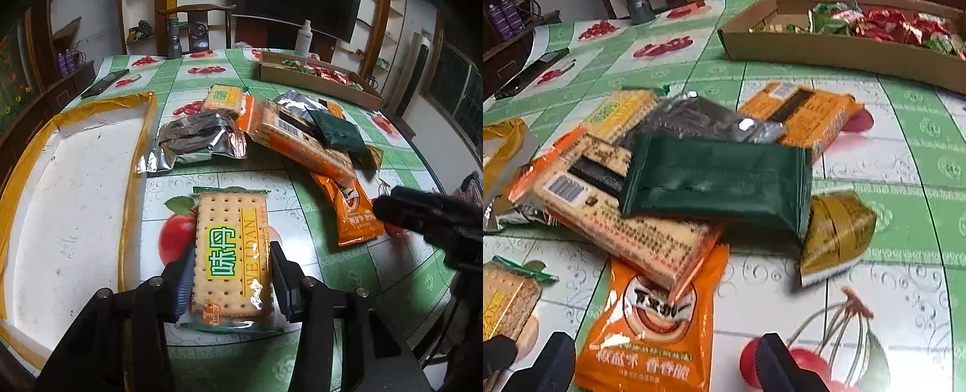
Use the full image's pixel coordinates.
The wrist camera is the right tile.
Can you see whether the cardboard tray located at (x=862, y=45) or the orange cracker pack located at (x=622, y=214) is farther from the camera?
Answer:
The more distant is the cardboard tray.
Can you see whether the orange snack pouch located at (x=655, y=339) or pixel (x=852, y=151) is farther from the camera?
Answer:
The more distant is pixel (x=852, y=151).
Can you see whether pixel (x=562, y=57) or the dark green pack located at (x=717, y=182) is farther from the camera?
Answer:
The more distant is pixel (x=562, y=57).
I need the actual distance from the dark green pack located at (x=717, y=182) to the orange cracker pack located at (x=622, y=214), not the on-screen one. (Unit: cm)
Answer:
Looks like 5.0 cm.
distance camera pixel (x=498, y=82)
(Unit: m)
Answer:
About 1.241 m.
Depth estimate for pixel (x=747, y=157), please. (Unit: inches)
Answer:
6.9 in, roughly.
